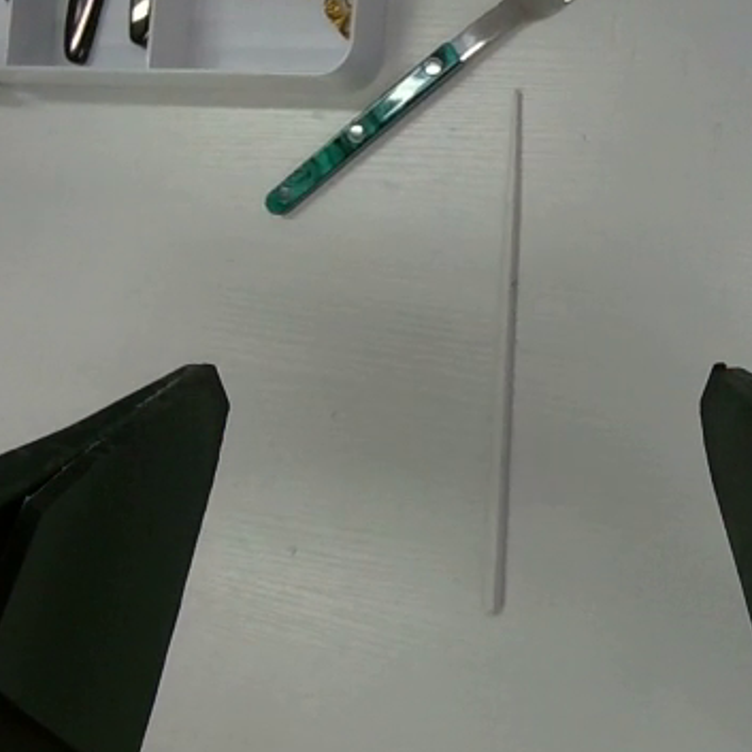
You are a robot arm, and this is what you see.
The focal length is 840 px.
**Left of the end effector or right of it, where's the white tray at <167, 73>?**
left

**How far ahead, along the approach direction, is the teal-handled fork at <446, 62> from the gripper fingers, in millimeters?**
234 mm

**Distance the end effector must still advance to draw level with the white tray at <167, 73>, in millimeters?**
236 mm

